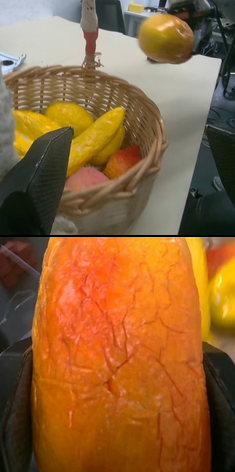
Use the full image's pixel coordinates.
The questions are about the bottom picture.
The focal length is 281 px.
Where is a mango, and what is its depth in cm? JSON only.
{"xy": [122, 347], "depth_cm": 5.9}
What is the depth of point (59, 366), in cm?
6.2
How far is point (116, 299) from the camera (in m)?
0.062
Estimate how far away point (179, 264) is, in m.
0.068
